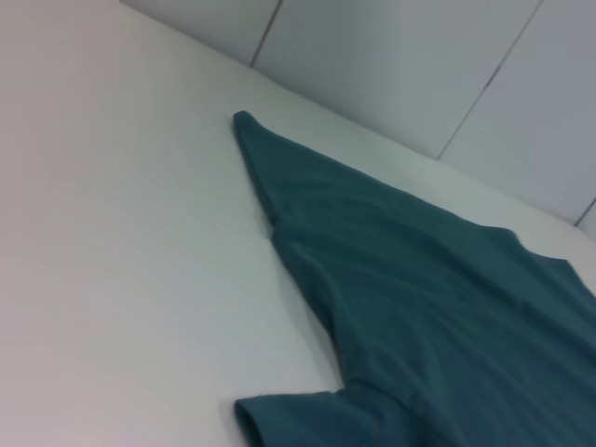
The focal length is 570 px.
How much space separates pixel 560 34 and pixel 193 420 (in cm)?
102.7

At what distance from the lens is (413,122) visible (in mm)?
1047

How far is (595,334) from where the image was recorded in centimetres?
62.2

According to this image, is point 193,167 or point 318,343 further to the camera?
point 193,167

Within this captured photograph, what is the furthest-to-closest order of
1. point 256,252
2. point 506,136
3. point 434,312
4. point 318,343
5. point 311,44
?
point 506,136, point 311,44, point 434,312, point 256,252, point 318,343

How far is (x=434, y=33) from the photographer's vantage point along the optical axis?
3.204 feet

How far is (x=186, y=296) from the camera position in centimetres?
31.1

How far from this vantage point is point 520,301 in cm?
57.8

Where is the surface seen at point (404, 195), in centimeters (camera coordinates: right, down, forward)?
(14.5, -4.2, 73.1)

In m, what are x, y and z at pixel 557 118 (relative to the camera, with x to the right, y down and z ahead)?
(0.510, -0.209, 1.102)

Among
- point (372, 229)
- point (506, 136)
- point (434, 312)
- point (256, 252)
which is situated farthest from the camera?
point (506, 136)

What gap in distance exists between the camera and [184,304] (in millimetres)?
305

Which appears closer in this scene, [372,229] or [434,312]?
[434,312]

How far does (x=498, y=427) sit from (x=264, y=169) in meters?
0.305

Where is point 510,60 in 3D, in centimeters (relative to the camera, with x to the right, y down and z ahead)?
(39.1, -29.8, 102.5)

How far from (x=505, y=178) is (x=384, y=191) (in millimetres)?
552

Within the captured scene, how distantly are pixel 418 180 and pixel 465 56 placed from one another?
0.290 meters

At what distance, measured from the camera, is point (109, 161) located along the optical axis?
40.9 centimetres

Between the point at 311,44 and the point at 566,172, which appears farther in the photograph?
the point at 566,172

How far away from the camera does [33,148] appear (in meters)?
0.371

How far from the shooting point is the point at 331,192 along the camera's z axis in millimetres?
591

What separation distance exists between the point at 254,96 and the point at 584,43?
0.640 metres

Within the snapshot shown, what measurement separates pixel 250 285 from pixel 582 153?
1.024 m
